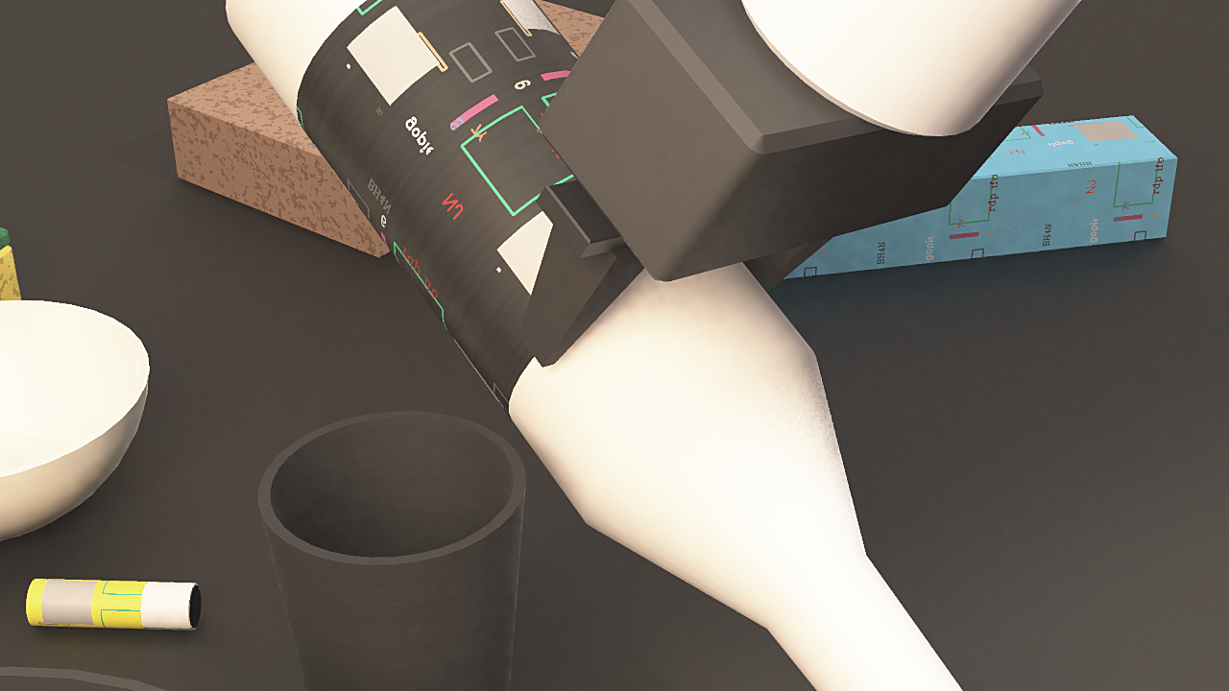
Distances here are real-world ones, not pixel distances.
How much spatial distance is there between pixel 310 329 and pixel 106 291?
0.300 feet

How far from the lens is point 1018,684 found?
0.566 meters

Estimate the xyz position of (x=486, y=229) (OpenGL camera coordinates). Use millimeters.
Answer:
(-34, 30, -509)

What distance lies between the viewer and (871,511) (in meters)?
0.640

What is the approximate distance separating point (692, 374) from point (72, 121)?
0.520 metres

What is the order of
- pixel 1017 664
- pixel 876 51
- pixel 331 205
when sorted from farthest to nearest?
pixel 331 205, pixel 1017 664, pixel 876 51

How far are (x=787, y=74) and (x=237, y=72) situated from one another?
48.0 cm

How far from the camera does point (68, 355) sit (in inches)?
26.68

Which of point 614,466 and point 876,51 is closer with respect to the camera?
point 876,51

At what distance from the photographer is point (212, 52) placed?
0.984 m

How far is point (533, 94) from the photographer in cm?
52.0

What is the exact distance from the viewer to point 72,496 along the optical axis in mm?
613

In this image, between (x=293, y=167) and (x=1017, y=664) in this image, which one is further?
(x=293, y=167)

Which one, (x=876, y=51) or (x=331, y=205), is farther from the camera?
(x=331, y=205)

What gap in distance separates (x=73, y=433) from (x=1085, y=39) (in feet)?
1.837

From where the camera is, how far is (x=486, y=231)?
0.509 m

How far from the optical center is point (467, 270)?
0.513m

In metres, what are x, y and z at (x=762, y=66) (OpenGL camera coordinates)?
(0.033, 0.062, -0.430)

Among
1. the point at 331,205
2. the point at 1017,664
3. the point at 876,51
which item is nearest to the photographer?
the point at 876,51

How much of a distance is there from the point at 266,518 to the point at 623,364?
0.096 metres

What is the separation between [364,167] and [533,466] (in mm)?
165

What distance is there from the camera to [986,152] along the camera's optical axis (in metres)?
0.502

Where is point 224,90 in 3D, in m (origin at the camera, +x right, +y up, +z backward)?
(-0.170, 0.111, -0.846)
